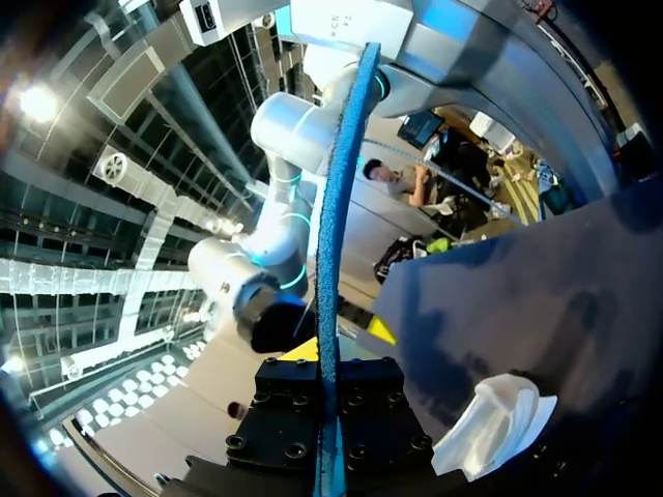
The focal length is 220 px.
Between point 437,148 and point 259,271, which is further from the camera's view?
point 437,148

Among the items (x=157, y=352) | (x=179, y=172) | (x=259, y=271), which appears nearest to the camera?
(x=259, y=271)

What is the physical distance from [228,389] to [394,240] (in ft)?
8.353

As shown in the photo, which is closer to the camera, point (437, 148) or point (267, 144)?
point (267, 144)

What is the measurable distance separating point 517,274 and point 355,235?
1951mm

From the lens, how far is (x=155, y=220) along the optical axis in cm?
341.7

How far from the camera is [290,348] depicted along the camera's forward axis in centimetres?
25.9

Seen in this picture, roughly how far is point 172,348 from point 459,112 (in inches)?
337.32

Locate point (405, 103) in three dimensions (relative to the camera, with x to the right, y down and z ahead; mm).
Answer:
(187, -373, 426)

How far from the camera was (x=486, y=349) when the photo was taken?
0.907 ft

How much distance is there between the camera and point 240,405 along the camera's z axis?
167.0 centimetres

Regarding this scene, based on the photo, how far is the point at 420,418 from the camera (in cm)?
31.3

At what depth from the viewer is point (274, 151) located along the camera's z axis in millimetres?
369

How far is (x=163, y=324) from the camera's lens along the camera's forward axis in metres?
5.046

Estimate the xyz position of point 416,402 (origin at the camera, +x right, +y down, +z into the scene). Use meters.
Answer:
(0.183, 0.314, 0.358)

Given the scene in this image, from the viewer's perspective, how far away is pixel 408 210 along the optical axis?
6.770ft

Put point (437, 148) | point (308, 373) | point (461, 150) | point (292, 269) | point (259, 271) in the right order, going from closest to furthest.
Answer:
point (308, 373) < point (259, 271) < point (292, 269) < point (461, 150) < point (437, 148)

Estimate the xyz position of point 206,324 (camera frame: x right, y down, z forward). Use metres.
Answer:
(-4.029, 2.324, 6.094)

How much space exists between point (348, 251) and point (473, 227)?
128.8 cm

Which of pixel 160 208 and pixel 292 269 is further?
pixel 160 208

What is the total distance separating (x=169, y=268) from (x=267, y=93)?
5.238 meters

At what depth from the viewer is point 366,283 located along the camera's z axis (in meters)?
2.346

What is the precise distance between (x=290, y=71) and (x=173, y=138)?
3615 millimetres
